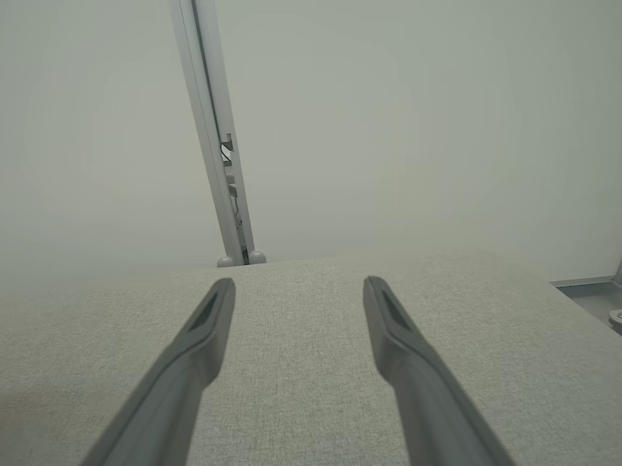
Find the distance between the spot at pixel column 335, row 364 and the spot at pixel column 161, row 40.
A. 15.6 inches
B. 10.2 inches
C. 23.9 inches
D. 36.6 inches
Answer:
C
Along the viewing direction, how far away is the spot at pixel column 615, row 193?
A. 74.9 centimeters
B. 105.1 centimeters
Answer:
A
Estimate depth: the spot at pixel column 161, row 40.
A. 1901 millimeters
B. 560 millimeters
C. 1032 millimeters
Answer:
B
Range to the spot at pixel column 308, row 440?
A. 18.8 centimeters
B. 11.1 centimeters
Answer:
A
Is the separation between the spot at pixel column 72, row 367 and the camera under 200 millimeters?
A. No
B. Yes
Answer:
A
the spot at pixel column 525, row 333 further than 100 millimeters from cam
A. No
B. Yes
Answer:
B
